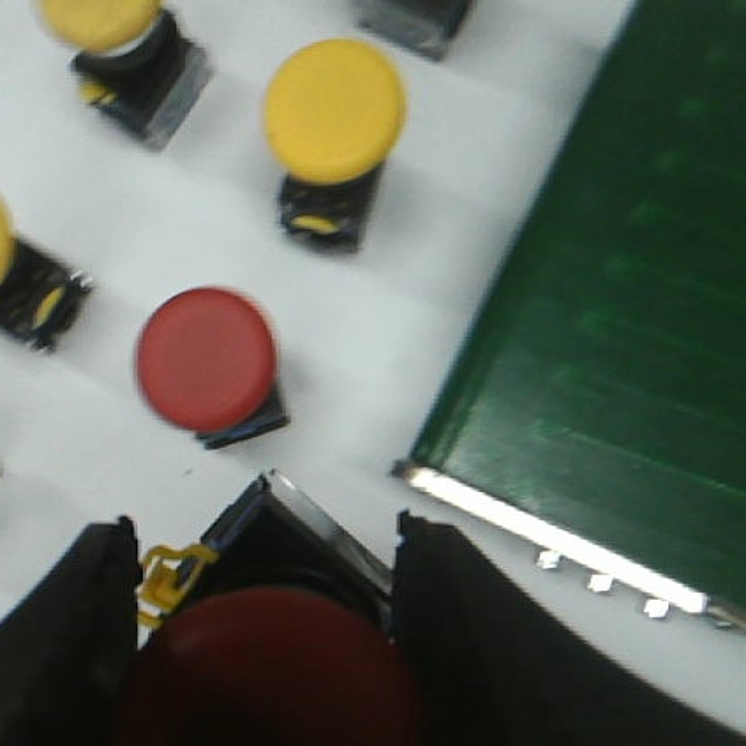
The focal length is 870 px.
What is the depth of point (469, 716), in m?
0.08
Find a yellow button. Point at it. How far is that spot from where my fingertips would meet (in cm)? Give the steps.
Where the fingertips would meet: pixel (261, 634), depth ≈ 11.6 cm
Yellow button: pixel (335, 104), depth ≈ 23.0 cm
Forward = object depth - fingertip depth = 23.0 - 11.6 = 11.4 cm
Right of the fingertips ≈ 1.9 cm
Down from the fingertips ≈ -10.8 cm
Straight-line distance = √(forward² + right² + down²) = √(11.4² + 1.9² + (-10.8)²) = 15.8 cm
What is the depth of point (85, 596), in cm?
9.1
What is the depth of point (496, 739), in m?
0.08
